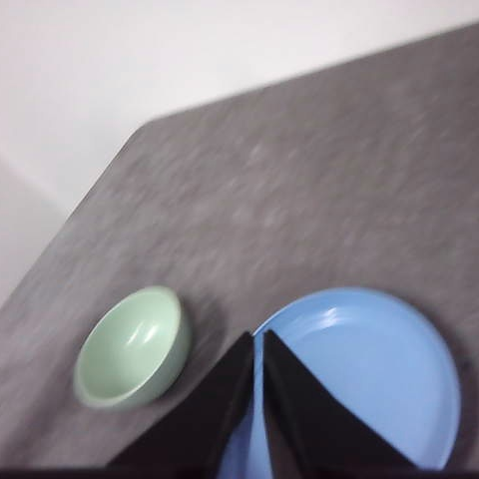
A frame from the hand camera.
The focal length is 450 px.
Does a 0.1 m opening suffice to grasp the green bowl across its width?
Answer: no
Which of the green bowl and the blue plate is at the front, depth-wise? Answer in a sentence.
Answer: When the green bowl and the blue plate are compared by distance to the camera, the closer is the blue plate.
